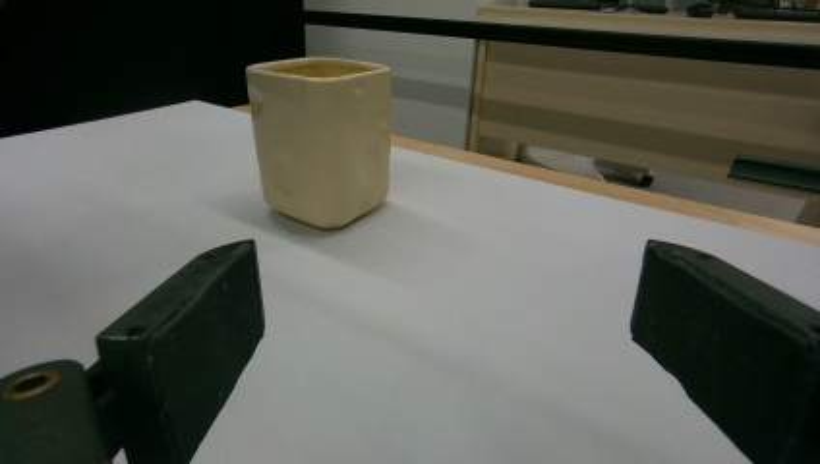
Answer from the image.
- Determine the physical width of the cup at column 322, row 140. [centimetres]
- 9.6 centimetres
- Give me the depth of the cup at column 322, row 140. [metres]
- 0.272 metres
